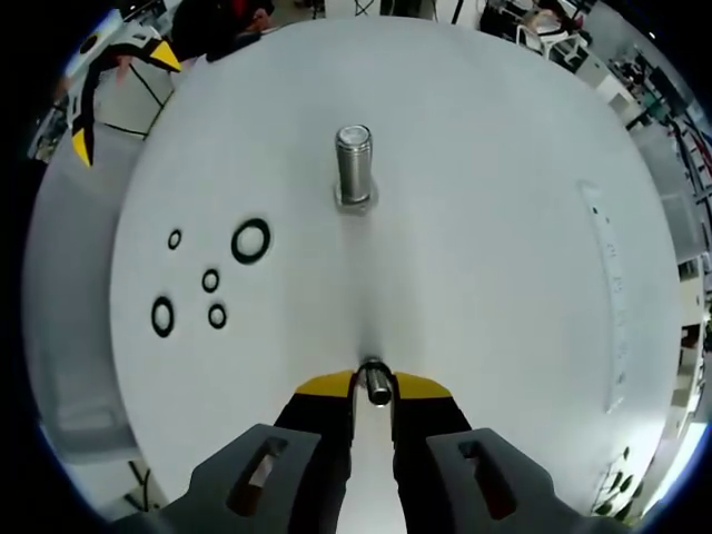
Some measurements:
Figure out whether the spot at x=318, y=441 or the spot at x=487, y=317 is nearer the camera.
the spot at x=318, y=441
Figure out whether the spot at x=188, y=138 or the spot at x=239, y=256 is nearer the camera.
the spot at x=239, y=256
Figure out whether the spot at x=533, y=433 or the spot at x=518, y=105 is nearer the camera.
the spot at x=533, y=433
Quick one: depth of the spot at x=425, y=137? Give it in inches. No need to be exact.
approximately 7 in
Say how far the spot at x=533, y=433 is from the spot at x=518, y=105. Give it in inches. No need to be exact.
approximately 15 in
